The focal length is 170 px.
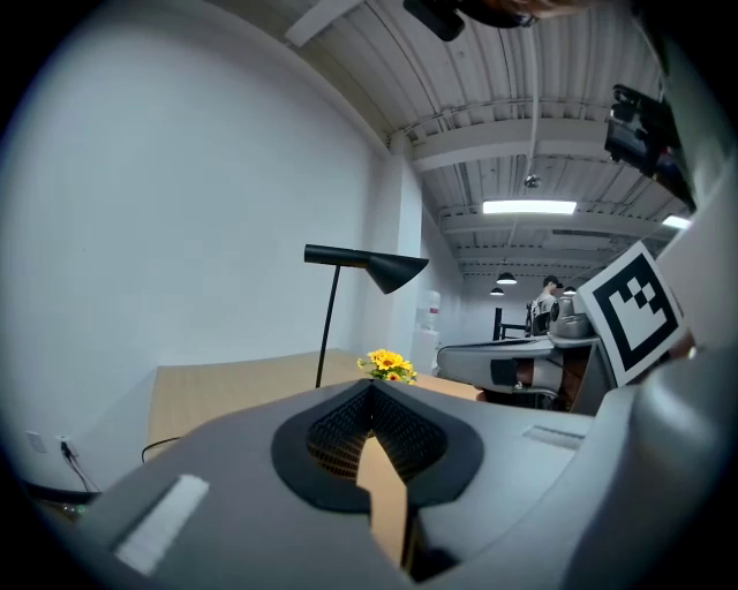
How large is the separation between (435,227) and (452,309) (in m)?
2.56

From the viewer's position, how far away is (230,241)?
0.61 meters

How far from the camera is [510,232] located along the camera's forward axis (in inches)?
122.29

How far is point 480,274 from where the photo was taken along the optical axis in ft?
14.83

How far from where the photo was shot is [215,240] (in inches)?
21.82

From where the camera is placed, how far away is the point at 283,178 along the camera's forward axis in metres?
0.76

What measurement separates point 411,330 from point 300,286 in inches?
43.75

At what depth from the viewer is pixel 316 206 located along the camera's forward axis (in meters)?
0.96

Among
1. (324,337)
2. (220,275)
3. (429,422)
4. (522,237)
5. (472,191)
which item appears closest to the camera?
(429,422)

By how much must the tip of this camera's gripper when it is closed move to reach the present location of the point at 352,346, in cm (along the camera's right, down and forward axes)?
(-13.5, 34.5, 120.3)

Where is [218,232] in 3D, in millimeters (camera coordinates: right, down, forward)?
(-617, -259, 562)

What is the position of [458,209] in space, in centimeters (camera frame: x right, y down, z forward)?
(162.3, -155.9, 276.7)

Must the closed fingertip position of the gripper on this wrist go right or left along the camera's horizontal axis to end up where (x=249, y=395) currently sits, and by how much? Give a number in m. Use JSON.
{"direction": "left", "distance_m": 0.377}

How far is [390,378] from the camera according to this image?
465mm

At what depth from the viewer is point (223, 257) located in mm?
591

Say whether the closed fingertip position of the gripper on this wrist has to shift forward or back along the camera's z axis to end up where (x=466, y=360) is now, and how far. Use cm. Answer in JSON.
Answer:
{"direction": "forward", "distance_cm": 2.0}

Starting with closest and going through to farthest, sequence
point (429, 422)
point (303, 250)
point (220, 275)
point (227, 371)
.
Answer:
point (429, 422) → point (227, 371) → point (220, 275) → point (303, 250)

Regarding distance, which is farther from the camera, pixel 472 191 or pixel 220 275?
pixel 472 191

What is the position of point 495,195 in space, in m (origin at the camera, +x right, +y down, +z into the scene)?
(2.012, -1.590, 2.188)

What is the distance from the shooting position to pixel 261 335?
75.0 cm

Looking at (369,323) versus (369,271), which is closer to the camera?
(369,271)

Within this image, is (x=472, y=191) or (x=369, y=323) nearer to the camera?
(x=369, y=323)

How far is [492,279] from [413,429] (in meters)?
5.54

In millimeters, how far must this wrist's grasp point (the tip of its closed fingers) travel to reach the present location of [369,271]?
323

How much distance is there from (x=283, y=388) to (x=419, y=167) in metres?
2.23

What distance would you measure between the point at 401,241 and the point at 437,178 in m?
1.62

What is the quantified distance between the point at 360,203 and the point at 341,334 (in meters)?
1.02
